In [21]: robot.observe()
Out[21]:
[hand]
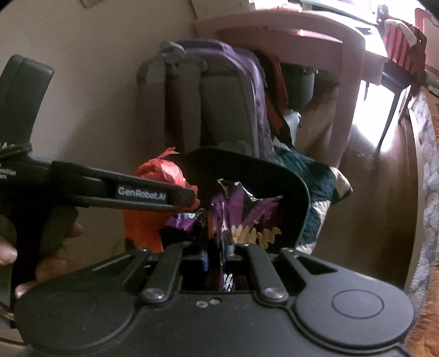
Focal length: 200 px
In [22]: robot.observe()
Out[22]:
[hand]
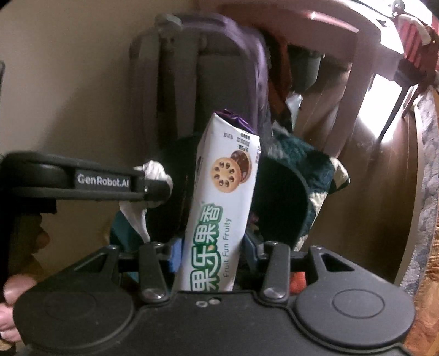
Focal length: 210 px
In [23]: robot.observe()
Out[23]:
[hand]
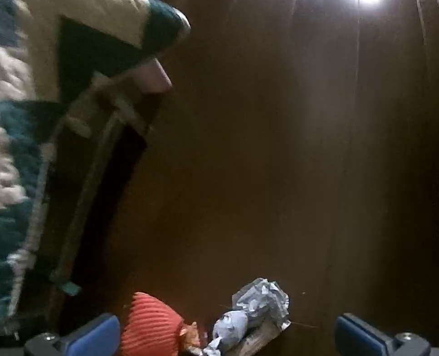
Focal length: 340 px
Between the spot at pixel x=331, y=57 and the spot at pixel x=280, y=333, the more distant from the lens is the spot at pixel x=331, y=57.
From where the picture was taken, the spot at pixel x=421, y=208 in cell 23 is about 0.44 metres away.
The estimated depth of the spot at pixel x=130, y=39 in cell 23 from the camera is 0.43 metres.
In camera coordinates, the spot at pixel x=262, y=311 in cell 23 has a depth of 0.41 metres.
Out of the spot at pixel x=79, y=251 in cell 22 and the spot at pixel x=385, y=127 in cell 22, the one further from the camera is the spot at pixel x=385, y=127 in cell 22.
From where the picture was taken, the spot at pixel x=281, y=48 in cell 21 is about 0.45 metres away.
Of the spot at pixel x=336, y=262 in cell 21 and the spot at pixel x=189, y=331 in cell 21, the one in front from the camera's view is the spot at pixel x=189, y=331 in cell 21.
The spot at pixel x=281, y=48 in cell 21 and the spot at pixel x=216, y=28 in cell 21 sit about 0.21 metres from each other.
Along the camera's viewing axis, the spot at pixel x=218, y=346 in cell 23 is 0.40 metres out.
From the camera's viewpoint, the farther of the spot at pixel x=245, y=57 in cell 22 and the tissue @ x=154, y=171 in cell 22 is the spot at pixel x=245, y=57 in cell 22.
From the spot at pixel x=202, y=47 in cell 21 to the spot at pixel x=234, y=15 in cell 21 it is 0.23 metres.
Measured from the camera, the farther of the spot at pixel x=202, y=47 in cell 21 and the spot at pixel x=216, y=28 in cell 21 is the spot at pixel x=216, y=28 in cell 21.
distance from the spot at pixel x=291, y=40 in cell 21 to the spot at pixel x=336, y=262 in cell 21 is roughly 0.86 metres
